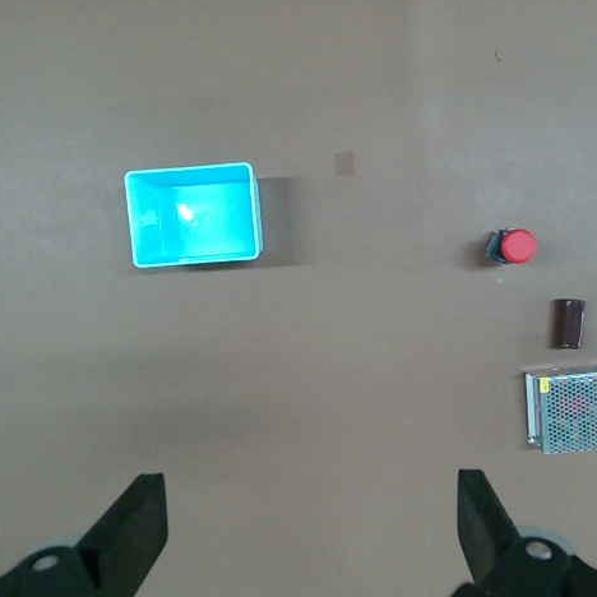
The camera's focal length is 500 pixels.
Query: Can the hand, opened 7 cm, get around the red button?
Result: Yes
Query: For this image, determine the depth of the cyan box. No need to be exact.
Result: About 62 cm
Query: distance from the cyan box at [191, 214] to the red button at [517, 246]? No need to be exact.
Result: About 39 cm
